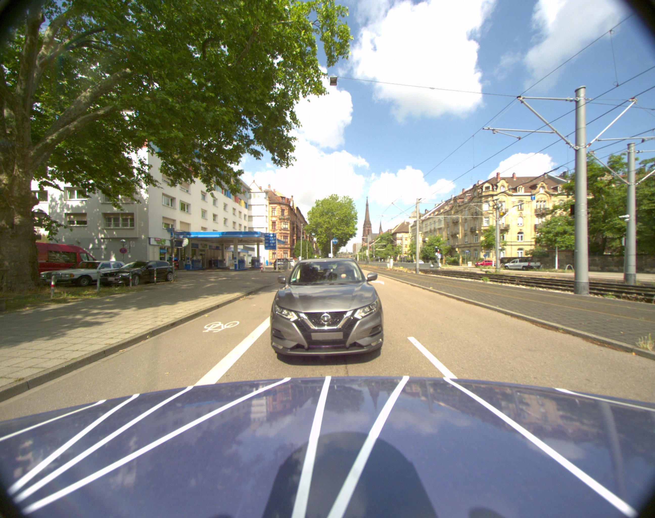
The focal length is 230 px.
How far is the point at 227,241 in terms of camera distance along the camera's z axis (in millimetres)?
38312

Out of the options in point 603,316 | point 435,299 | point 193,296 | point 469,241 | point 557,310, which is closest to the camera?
point 603,316

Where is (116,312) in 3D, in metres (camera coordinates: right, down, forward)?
(-6.51, 1.55, 7.04)

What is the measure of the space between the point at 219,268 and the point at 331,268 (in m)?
34.3

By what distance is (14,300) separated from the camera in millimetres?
8082

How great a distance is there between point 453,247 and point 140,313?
72252mm

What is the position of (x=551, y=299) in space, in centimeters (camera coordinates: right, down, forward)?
(788, 134, 815)

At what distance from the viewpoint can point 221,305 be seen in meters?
8.34

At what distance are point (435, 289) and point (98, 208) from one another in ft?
110

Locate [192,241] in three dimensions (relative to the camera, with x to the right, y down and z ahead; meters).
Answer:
(-19.40, -2.81, 32.76)

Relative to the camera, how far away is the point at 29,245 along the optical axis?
29.3ft

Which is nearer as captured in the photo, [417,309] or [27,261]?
[417,309]

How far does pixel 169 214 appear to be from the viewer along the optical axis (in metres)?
28.0

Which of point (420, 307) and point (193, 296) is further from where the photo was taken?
point (193, 296)

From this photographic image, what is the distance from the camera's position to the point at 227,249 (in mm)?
43945

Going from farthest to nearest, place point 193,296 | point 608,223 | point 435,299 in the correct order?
point 608,223 → point 193,296 → point 435,299

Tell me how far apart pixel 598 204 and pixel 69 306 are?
141 feet

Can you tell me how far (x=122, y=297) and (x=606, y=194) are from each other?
48.1 metres

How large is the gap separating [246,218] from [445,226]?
58011mm

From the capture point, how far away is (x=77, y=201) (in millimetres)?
24803

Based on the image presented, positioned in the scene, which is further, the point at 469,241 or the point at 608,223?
the point at 469,241

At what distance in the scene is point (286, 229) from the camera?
2268 inches

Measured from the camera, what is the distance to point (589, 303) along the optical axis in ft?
23.7
